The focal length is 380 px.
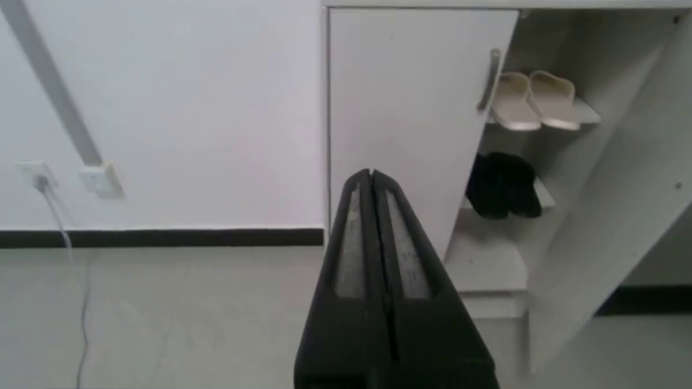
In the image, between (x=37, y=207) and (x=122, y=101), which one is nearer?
(x=122, y=101)

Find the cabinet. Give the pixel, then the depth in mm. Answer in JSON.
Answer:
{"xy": [421, 114], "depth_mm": 582}

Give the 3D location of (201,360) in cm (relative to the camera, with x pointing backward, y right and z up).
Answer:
(-92.8, -36.1, -41.6)

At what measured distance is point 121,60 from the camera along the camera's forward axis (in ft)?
2.589

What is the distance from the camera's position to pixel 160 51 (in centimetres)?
78.1

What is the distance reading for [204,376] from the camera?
0.902 metres

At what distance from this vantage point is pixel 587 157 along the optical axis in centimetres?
73.5

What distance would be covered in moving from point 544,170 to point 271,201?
706 mm

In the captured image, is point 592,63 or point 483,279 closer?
point 592,63

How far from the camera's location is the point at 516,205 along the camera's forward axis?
0.822 metres

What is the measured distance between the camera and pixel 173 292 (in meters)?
1.056

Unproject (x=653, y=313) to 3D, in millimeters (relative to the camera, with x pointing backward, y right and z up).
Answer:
(-1071, 875, -339)

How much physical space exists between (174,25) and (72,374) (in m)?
0.854

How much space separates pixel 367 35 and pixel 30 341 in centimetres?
112.7

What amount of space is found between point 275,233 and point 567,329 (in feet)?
2.669

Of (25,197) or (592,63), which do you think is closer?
(592,63)

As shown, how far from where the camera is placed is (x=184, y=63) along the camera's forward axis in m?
0.800

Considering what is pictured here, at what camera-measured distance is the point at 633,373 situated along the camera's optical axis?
957 mm
